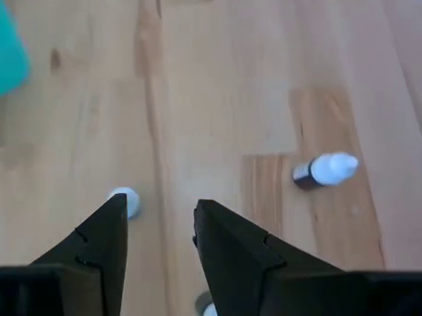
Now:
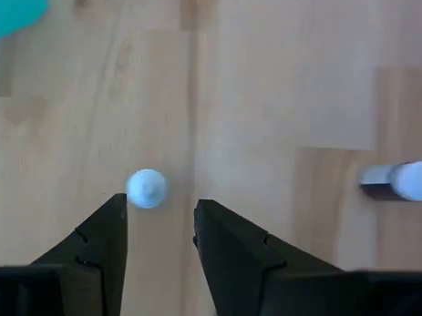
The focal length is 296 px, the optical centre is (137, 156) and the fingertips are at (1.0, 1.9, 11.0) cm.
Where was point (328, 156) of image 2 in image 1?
[264, 160]
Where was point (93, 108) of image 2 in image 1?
[74, 147]
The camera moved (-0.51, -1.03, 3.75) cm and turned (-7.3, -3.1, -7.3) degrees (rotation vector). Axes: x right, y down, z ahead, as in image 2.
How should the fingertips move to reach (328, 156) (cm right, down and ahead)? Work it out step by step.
Match in image 1: (264, 160)
Lens distortion: small
Without the rotation = (264, 160) rotated by (7.3, 3.1, 7.3) degrees = (285, 140)
Shift in x = 285 − 328 = -43 px
Pixels from centre = 285 − 137 = 148 px
Depth = (focal length × move right − pixels from centre × move ahead) / shift = (296 × (-0.51) − 148 × 3.75) / (-43) = (-150.96 − 555) / (-43) = -705.96 / (-43) = 16.4 cm
Right of the camera = (x − centre x) × depth / focal length = (328 − 137) × 16.4 / 296 = 10.6 cm
Down from the camera = (y − centre y) × depth / focal length = (156 − 156) × 16.4 / 296 = 0.0 cm
From the fingertips = (right, down, depth) − fingertips = (10.6, 0.0, 16.4) − (1.0, 1.9, 11.0) = (9.6, -1.9, 5.4) cm
Would closing now pinch that exact spot? no
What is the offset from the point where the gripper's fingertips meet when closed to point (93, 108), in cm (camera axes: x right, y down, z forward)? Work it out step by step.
Match in image 1: (74, 147)
Lens distortion: small
Without the rotation = (74, 147) rotated by (7.3, 3.1, 7.3) degrees = (94, 102)
Shift in y = 102 − 108 = -6 px, too small to triangulate
Estimated depth ≈ 17.3 cm
Right of the camera = (x − centre x) × depth / focal length = (93 − 137) × 17.3 / 296 = -2.6 cm
Down from the camera = (y − centre y) × depth / focal length = (108 − 156) × 17.3 / 296 = -2.8 cm
From the fingertips = (right, down, depth) − fingertips = (-2.6, -2.8, 17.3) − (1.0, 1.9, 11.0) = (-3.6, -4.7, 6.3) cm
Would closing now pinch that exact spot? no
